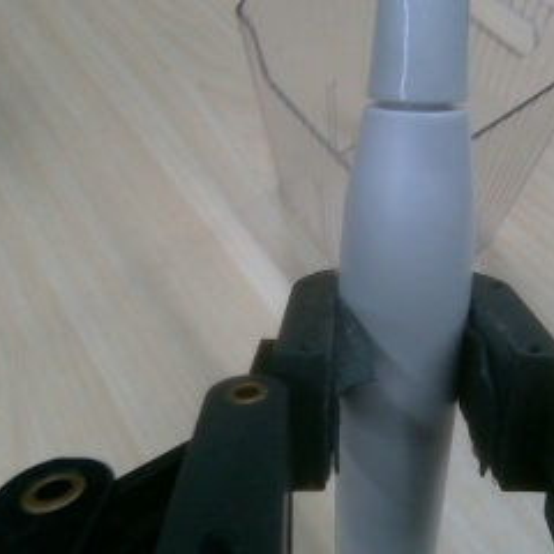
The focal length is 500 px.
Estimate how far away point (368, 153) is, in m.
0.084
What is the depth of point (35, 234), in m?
0.265
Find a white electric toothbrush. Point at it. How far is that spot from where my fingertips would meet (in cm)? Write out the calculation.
Where the fingertips would meet: at (389, 306), depth: about 11.2 cm
White electric toothbrush: at (407, 236), depth: about 8.3 cm
Ahead = object depth - fingertip depth = 8.3 - 11.2 = -2.9 cm
Right of the fingertips: about 0.1 cm
Down from the fingertips: about -1.3 cm
Straight-line distance = sqrt(ahead^2 + right^2 + down^2) = sqrt((-2.9)^2 + 0.1^2 + (-1.3)^2) = 3.2 cm
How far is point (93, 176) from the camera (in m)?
0.284
